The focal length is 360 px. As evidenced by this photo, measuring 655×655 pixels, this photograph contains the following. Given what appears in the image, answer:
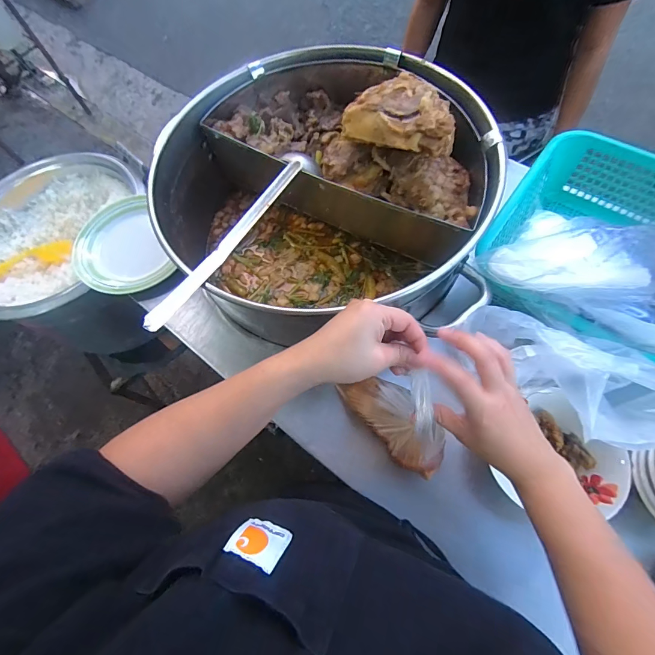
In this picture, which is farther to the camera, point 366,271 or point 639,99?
point 639,99

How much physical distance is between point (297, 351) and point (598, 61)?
39.52 inches

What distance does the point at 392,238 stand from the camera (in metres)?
0.603

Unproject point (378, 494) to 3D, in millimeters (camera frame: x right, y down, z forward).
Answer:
(66, 219, 469)

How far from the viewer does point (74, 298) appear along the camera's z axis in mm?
710

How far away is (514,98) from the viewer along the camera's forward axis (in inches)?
34.86

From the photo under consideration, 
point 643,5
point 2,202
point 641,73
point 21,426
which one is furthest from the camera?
point 641,73

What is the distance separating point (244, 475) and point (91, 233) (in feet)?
1.571

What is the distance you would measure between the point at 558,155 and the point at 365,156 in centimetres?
27.6

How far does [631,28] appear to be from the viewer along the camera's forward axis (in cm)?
178.5

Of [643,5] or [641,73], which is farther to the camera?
[641,73]

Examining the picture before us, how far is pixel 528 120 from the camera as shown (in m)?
0.925

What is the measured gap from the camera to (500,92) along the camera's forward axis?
0.872m

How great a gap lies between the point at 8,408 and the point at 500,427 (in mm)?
1818

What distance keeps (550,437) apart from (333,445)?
26.4 centimetres

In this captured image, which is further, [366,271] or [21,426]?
[21,426]

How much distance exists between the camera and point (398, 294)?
15.02 inches

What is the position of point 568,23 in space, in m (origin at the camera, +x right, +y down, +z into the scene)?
(0.511, -0.645, 0.761)

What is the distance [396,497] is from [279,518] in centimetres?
27.8

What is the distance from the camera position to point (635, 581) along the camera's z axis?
24.5 cm

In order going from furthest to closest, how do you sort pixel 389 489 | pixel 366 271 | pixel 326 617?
pixel 366 271 → pixel 389 489 → pixel 326 617

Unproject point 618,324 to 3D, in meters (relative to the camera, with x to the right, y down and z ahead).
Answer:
(0.298, -0.003, 0.368)

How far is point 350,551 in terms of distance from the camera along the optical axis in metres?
0.228
